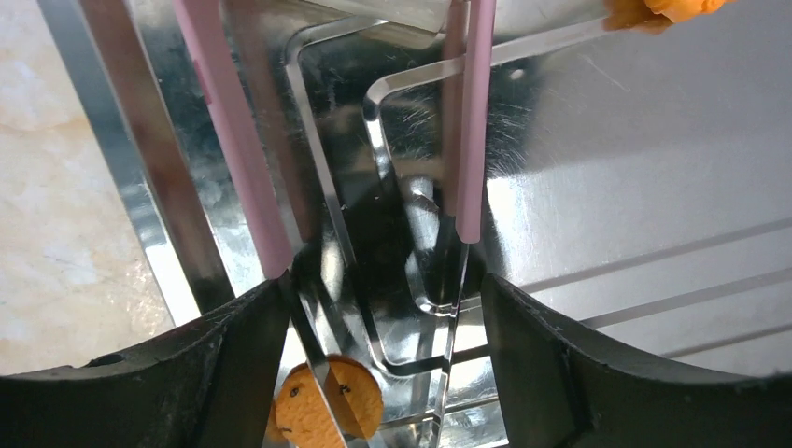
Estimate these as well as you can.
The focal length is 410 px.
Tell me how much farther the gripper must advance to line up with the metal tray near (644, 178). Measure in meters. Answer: 0.028
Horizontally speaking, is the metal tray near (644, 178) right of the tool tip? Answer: yep
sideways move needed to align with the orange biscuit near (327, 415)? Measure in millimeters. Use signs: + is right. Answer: -23
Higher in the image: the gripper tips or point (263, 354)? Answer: the gripper tips
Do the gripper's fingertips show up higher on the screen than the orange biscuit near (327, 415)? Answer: yep
